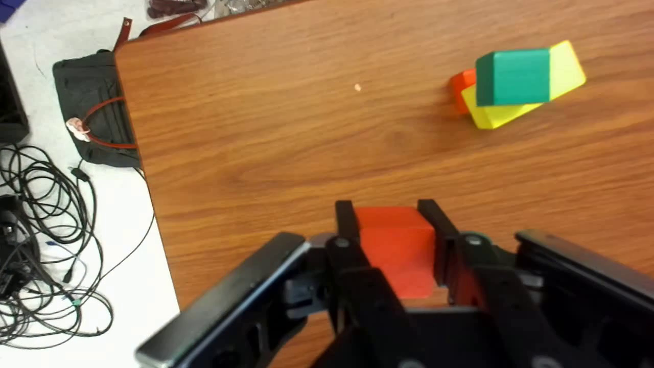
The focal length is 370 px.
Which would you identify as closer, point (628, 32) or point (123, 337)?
point (628, 32)

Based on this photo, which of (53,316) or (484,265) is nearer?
(484,265)

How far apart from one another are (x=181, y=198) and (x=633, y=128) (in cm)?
36.4

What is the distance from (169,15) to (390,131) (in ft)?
3.26

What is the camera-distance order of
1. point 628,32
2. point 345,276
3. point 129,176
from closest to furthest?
point 345,276, point 628,32, point 129,176

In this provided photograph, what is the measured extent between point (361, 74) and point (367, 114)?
32mm

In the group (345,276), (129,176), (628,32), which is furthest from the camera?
(129,176)

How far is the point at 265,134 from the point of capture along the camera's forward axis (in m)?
0.31

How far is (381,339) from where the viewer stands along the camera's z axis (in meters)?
0.08

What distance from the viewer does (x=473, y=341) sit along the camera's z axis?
0.08 metres

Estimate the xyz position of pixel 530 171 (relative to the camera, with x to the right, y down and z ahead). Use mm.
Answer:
(160, -10, 297)

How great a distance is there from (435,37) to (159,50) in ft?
0.73

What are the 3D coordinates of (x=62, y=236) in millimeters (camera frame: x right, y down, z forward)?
(-820, 158, 1155)

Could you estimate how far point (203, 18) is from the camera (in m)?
1.03

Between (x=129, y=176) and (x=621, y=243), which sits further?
(x=129, y=176)

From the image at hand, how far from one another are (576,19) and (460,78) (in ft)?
0.33

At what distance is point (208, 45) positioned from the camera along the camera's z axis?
0.30m

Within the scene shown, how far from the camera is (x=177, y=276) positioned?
32.9 centimetres

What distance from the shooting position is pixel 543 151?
0.29 metres

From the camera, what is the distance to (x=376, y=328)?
79mm

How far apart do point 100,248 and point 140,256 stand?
0.13 metres

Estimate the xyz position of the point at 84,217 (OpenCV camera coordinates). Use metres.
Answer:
(-0.743, 0.098, 1.143)

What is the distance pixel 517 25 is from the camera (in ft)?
0.93
